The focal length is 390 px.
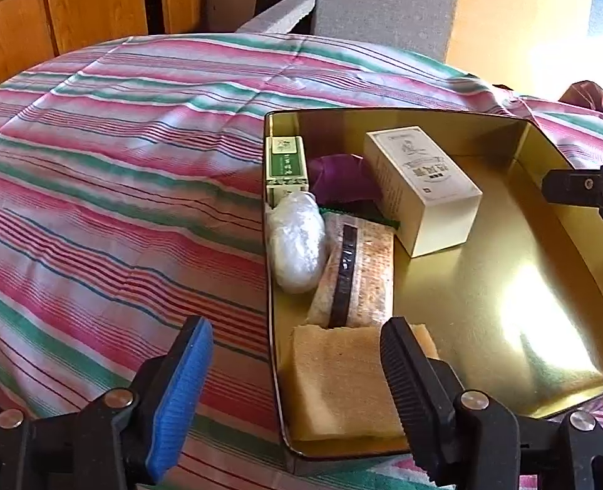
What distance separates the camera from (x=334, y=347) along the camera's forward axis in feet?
0.570

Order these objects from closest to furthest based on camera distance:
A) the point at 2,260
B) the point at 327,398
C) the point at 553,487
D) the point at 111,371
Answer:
1. the point at 553,487
2. the point at 327,398
3. the point at 111,371
4. the point at 2,260

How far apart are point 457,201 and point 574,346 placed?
145 mm

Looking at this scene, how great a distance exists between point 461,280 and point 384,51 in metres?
0.387

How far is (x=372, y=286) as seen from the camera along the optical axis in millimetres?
229

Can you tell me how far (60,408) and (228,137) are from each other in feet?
0.958

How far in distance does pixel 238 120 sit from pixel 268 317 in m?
0.278

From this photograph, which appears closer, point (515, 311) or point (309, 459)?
point (309, 459)

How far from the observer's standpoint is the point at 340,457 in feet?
0.448

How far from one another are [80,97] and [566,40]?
44.30 inches

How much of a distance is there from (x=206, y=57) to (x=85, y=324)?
44.2 cm

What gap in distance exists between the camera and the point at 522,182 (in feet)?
1.142

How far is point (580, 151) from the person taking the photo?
41.1 centimetres

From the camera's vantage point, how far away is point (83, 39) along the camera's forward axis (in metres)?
0.744

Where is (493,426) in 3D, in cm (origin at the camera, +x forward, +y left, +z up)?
(6.8, -4.1, -3.9)

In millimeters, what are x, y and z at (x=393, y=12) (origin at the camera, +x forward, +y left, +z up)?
(860, -247, 610)

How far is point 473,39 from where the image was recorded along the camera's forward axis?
838 millimetres

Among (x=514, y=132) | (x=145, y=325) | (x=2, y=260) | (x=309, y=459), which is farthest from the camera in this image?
(x=514, y=132)

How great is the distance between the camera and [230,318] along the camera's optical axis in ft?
0.791

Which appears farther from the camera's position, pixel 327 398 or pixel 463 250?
pixel 463 250

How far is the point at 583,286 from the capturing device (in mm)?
263

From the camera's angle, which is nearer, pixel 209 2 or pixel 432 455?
pixel 432 455

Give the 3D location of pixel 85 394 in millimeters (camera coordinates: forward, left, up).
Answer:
(195, 130, -93)
